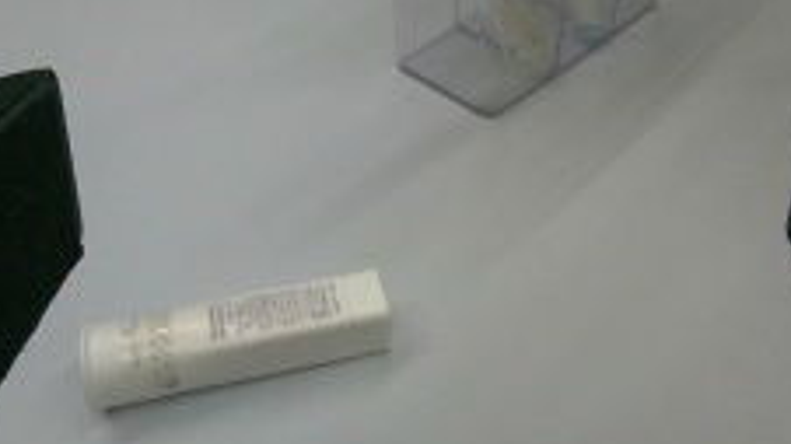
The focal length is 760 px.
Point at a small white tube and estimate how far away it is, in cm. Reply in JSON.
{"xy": [309, 323], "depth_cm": 22.1}
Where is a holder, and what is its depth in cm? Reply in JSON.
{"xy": [509, 8], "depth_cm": 28.5}
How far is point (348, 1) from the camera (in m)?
0.396
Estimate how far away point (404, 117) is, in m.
0.322
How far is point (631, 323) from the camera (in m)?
0.237
